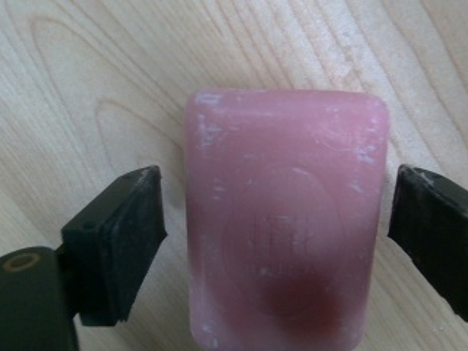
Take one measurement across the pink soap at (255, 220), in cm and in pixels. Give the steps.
Real span ≈ 4.2 cm
Endpoints: (187, 220), (378, 220)
Apparent span = 378 − 187 = 191 px
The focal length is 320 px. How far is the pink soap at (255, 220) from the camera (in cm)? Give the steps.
Distance = focal length × real span / apparent span = 320 × 4.2 / 191 = 7.0 cm
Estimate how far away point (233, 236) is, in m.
0.07
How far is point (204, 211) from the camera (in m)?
0.07
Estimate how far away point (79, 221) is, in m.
0.06
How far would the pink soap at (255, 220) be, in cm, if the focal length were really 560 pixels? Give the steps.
Distance = focal length × real span / apparent span = 560 × 4.2 / 191 = 12.3 cm
